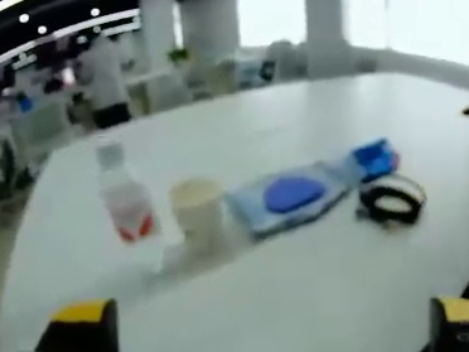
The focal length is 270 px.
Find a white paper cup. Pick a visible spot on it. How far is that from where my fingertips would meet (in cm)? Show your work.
Where the fingertips would meet: pixel (263, 293), depth ~ 12.4 cm
White paper cup: pixel (197, 196), depth ~ 33.1 cm
Ahead = object depth - fingertip depth = 33.1 - 12.4 = 20.7 cm
Right of the fingertips ~ -8.8 cm
Down from the fingertips ~ -4.3 cm
Straight-line distance = sqrt(ahead**2 + right**2 + down**2) = sqrt(20.7**2 + (-8.8)**2 + (-4.3)**2) = 22.9 cm
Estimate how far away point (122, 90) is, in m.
2.352
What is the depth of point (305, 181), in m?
0.467
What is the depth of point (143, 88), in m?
2.948
